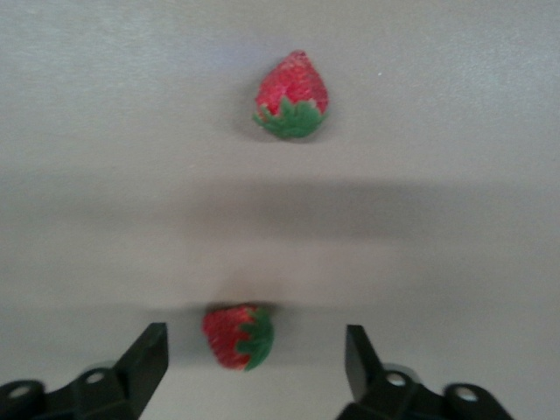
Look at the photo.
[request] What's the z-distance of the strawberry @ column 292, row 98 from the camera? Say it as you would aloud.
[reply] Thirteen centimetres.
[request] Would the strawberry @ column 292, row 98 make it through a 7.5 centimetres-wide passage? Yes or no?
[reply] Yes.
